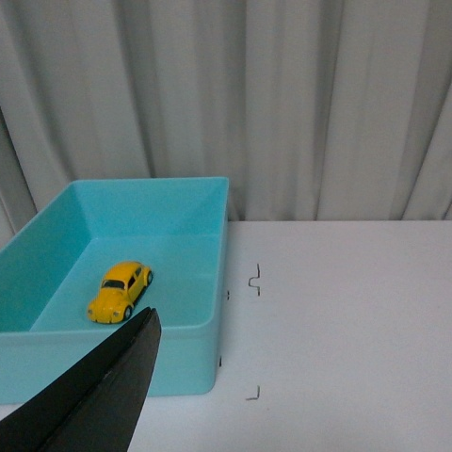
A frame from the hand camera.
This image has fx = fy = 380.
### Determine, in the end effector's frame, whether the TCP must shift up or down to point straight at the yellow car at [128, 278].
down

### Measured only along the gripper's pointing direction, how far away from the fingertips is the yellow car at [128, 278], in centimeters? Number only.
28.5

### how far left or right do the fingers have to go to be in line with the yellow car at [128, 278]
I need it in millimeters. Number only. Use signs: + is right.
-180

